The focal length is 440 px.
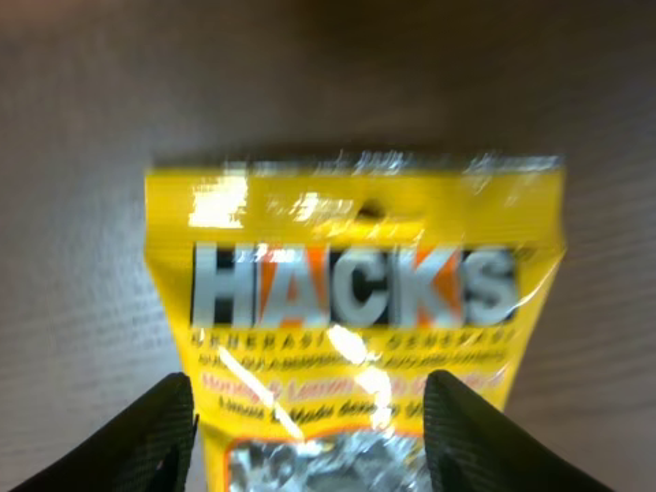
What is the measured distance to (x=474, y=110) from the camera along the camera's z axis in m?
0.113

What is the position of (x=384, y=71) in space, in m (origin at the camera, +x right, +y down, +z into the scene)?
(0.014, -0.042, 0.107)

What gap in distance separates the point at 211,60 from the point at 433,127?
0.057 meters

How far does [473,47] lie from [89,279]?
122mm

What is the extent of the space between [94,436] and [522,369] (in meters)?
0.135

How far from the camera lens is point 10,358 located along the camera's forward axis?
0.463 ft

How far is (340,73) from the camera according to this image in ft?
0.350

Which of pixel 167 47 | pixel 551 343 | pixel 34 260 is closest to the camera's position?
pixel 167 47

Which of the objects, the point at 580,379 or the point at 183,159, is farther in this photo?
the point at 580,379

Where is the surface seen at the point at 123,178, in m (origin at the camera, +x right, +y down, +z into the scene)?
(-0.055, -0.018, 0.115)

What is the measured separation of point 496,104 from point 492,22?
1.9 centimetres

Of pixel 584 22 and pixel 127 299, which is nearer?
pixel 584 22

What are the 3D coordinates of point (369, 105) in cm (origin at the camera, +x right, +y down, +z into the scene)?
(1.0, -3.5, 11.1)

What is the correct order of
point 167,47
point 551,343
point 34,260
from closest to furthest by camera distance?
point 167,47 → point 34,260 → point 551,343

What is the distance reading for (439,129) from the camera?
11.4 cm

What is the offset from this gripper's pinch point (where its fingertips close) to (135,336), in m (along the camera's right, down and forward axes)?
(-0.056, -0.005, 0.045)

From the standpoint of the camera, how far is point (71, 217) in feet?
0.392

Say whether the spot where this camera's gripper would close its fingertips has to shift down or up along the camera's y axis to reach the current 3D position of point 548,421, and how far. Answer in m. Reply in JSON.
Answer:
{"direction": "down", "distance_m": 0.030}

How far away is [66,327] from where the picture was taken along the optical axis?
13.6 centimetres

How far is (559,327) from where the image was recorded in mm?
146

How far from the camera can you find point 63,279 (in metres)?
0.128

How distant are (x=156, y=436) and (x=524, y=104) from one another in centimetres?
11.1

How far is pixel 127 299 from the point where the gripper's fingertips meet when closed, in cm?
7.0

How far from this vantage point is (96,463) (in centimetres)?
5.9

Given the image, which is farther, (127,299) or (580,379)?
(580,379)

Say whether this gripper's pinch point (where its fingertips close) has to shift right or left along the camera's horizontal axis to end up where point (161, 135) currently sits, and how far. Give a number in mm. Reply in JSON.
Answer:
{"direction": "left", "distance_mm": 37}

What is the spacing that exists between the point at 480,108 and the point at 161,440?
4.05 inches
